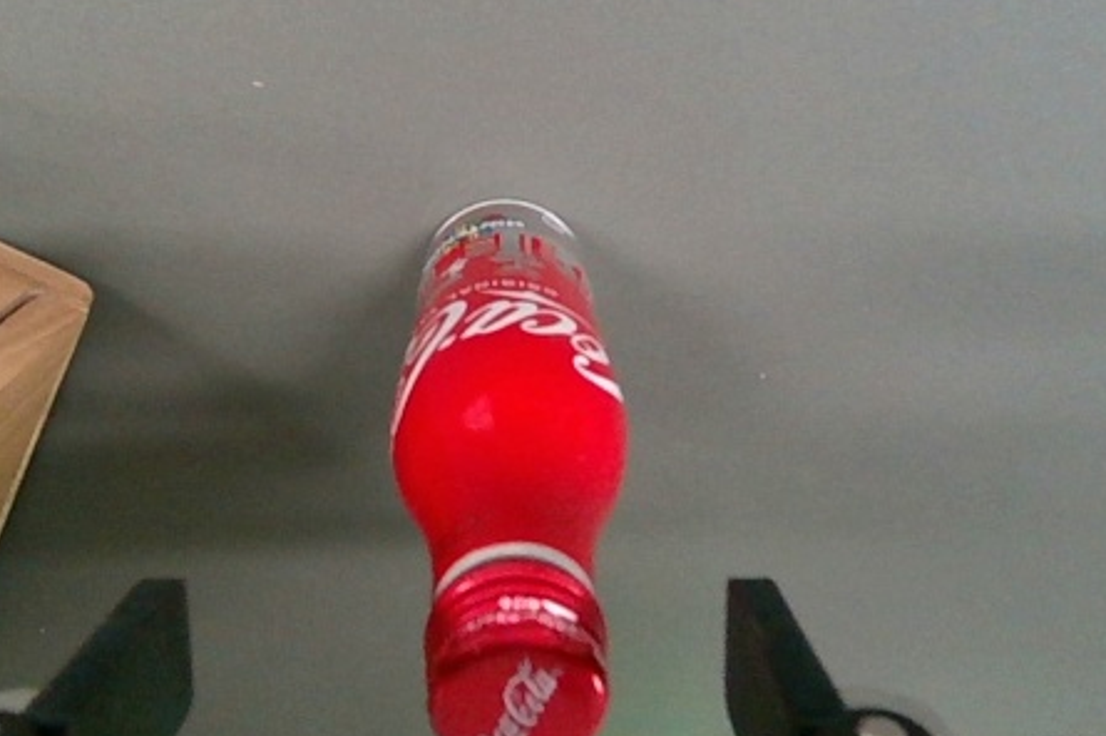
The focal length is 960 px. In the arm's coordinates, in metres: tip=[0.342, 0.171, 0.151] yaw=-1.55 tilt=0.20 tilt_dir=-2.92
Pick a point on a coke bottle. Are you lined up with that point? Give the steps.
Coke bottle: at (508, 486)
Spot straight below the gripper: (446, 601)
Error right in the image ≈ 0.011 m
Error up in the image ≈ 0.008 m
Image right, in the arm's axes = (cos(yaw), sin(yaw)) = (cos(-1.55), sin(-1.55)) = (0.021, -1.000)
Image up, in the arm's axes = (-sin(yaw), cos(yaw)) = (1.000, 0.021)
Move = error right × image right + error up × image up = 0.011 × (0.021, -1.000) + 0.008 × (1.000, 0.021) = (0.008, -0.011) m
Target = tip + move = (0.342, 0.171) + (0.008, -0.011) = (0.350, 0.160) m
Distance to move = √(0.008² + (-0.011)²) = 0.014 m
Lined up (within 0.02 m)? 0.014 < 0.02, so yes
